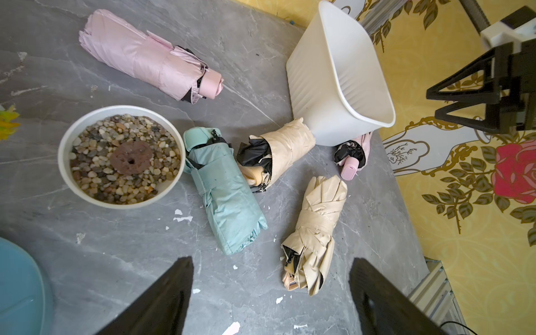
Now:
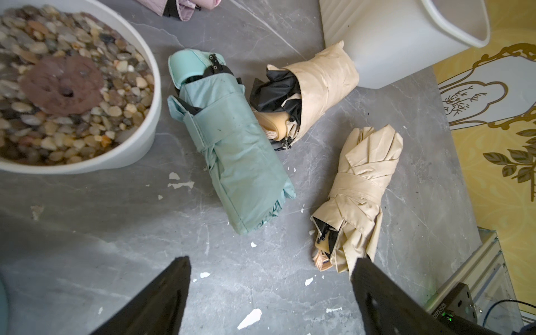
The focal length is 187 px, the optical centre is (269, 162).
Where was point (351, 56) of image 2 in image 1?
[309, 126]
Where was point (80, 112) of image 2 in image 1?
[138, 173]
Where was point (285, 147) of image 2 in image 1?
[261, 190]
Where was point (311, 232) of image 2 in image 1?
[282, 258]
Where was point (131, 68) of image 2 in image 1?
[167, 145]
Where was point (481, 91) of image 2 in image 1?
[413, 147]
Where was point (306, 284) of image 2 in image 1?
[277, 302]
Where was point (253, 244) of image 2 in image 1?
[235, 267]
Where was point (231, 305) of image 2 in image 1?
[216, 318]
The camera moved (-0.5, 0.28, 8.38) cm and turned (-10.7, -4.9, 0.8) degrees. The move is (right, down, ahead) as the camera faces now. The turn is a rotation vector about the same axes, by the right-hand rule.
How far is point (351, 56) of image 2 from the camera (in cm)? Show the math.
In image 1: (309, 126)
Lens distortion: small, but non-square pixels can throw off triangulation
Depth by eye ~ 25.6 cm
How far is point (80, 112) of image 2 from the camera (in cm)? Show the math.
In image 1: (138, 173)
Lens distortion: small
With the camera's turn undone = (138, 173) rotated by (10.7, 4.9, -0.8) degrees = (160, 140)
Shift in x = 160 - 80 = 80 px
Pixels from centre = 160 - 269 = -109 px
Depth = (focal length * move right - pixels from centre * move ahead) / shift = (187 * (-0.5) - (-109) * 8.38) / 80 = (-93.5 - (-913.42)) / 80 = 819.92 / 80 = 10.2 cm
